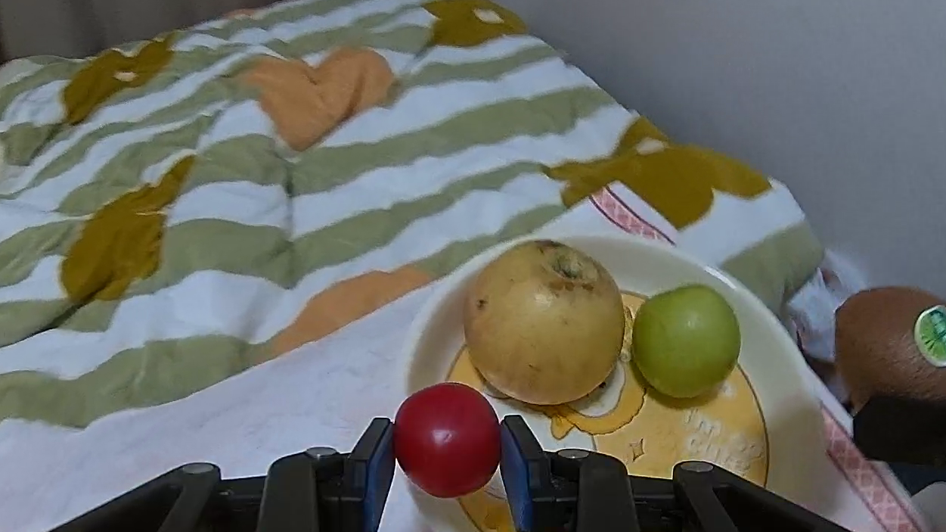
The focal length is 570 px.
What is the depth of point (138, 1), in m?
0.954
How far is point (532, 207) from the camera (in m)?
0.542
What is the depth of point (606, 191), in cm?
36.8
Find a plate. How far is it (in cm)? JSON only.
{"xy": [756, 426], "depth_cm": 24.8}
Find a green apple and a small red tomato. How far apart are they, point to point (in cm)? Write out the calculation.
Green apple: pixel (684, 331), depth ≈ 23.3 cm
Small red tomato: pixel (445, 430), depth ≈ 14.5 cm
Offset across the image ≈ 10.6 cm
Depth offset = 23.3 − 14.5 = 8.8 cm
Distance = √(offset across the image² + depth offset²) = √(10.6² + 8.8²) = 13.8 cm
